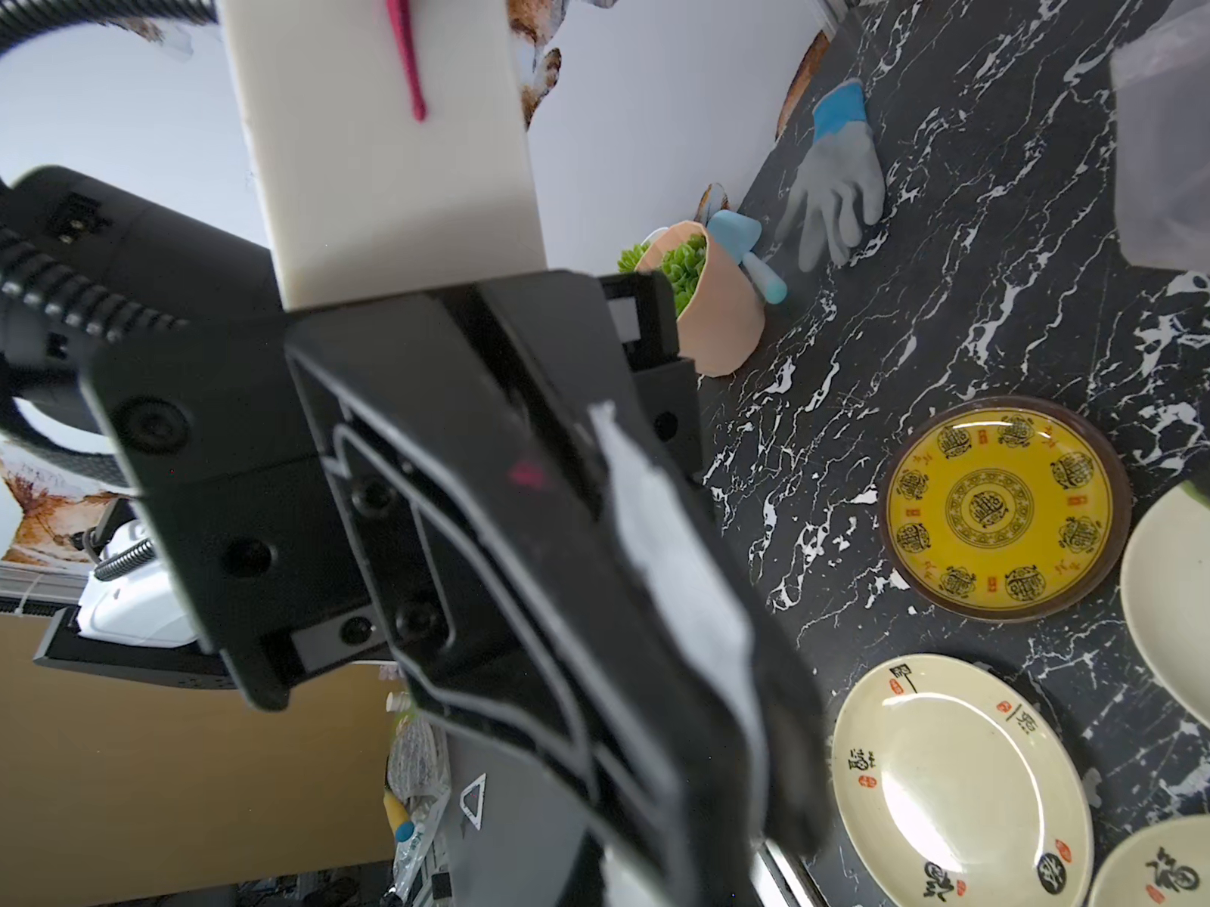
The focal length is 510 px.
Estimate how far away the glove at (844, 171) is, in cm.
55.0
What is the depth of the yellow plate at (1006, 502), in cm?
33.4
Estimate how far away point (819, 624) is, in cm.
43.8
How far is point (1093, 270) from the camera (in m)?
0.36
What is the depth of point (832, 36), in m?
0.67
